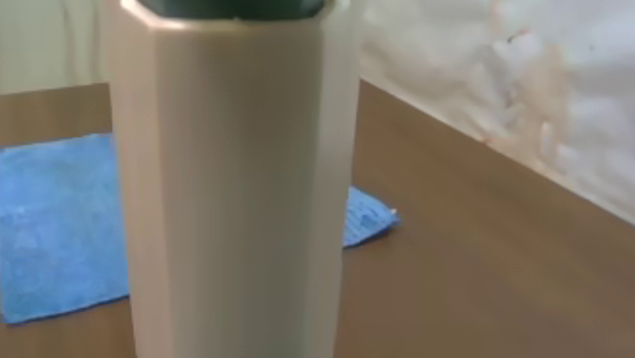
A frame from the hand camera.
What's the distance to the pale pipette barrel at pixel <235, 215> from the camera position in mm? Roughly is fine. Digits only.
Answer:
58
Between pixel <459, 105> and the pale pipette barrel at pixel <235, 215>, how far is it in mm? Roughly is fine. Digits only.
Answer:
695
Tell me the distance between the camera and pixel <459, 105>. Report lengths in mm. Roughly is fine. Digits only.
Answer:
728
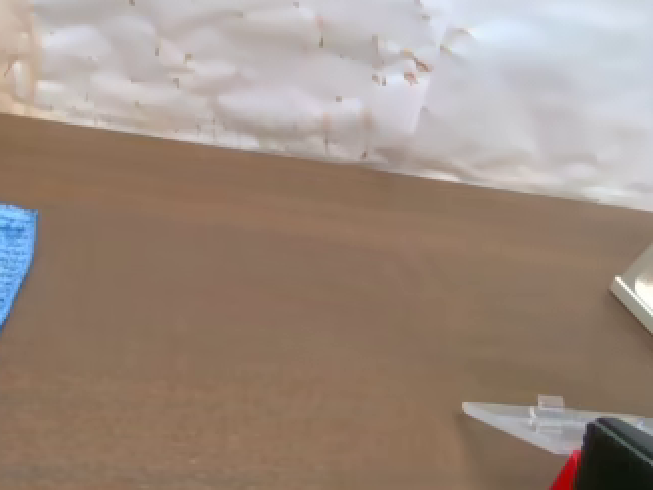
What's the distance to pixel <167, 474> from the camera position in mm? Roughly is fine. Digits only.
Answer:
293
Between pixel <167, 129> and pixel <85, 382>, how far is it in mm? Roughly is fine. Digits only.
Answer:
330
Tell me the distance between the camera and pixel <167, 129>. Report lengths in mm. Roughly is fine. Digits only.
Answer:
599
